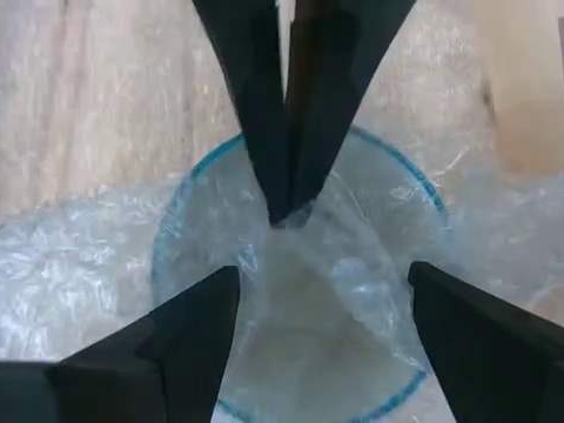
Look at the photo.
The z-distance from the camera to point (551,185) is 21.9 cm.
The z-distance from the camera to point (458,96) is 22.5 cm.
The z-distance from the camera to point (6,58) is 21.5 cm.
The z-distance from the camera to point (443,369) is 8.5 cm.
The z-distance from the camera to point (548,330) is 6.7 cm.
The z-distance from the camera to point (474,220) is 21.4 cm.
